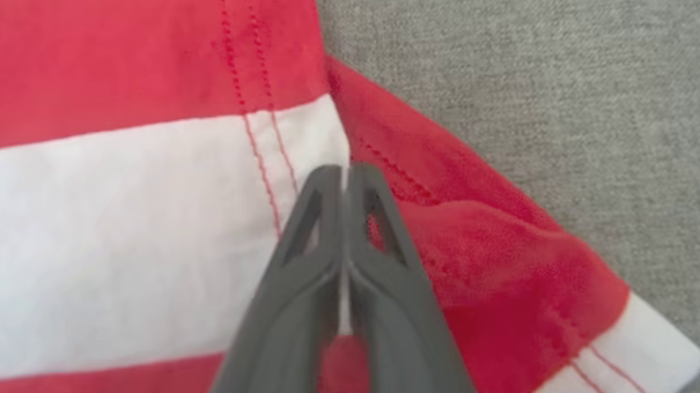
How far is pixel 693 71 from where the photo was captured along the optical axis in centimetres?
11.7

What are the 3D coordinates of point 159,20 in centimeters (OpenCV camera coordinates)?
(-4.3, -4.0, 12.6)

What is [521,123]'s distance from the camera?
0.123 m

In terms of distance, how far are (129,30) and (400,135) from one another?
0.216 ft

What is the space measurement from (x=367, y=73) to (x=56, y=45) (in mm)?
72

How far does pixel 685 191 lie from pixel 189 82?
108 millimetres

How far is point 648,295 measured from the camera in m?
0.112

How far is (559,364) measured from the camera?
0.342ft

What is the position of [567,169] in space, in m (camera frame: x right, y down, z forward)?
(0.047, -0.006, 0.119)

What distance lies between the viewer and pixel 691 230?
112 mm

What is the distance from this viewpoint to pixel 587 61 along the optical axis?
0.122 meters

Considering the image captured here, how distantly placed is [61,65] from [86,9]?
1.4 centimetres

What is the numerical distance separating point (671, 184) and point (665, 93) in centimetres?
2.0

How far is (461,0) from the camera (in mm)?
131

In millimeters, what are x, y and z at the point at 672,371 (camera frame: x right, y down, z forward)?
(60, 33, 104)

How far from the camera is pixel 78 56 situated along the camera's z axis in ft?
0.418

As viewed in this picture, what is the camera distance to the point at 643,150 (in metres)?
0.117
